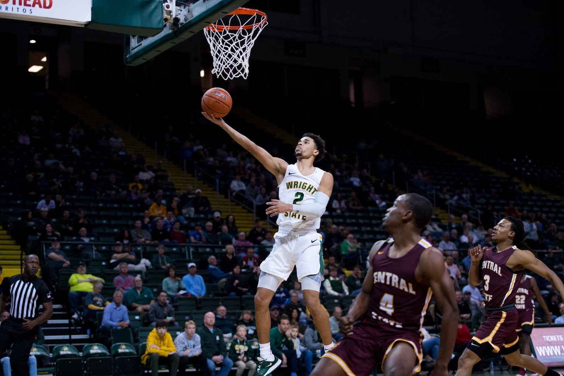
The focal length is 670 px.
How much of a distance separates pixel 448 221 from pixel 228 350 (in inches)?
501

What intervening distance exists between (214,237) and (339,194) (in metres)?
5.28

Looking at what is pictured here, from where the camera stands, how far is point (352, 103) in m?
32.9

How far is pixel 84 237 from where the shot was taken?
49.3 ft

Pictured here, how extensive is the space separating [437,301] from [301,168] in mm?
3107

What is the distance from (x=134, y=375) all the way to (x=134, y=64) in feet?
17.6

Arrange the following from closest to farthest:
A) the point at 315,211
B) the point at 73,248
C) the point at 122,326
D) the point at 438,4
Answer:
the point at 315,211 → the point at 122,326 → the point at 73,248 → the point at 438,4

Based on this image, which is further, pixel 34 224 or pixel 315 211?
pixel 34 224

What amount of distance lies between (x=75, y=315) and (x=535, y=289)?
8.49m

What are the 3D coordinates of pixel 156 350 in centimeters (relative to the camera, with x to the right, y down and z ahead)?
(-213, 275, 1138)

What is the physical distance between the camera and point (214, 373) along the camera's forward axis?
1182 centimetres

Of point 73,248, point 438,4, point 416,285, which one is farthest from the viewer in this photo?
point 438,4

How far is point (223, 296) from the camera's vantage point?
47.6ft

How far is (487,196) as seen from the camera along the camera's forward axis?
2545 centimetres

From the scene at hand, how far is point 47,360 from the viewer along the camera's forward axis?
11.2 meters

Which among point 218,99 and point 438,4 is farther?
point 438,4

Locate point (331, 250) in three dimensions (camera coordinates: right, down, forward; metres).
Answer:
(1.31, 1.66, 17.77)

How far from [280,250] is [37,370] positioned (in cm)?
569

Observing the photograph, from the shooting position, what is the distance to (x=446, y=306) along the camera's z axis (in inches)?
180

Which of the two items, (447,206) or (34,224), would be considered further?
(447,206)

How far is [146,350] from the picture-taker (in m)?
11.5

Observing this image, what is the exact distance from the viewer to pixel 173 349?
1162 centimetres

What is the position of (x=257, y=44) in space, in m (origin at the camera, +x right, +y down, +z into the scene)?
(-1.09, -6.38, 29.84)
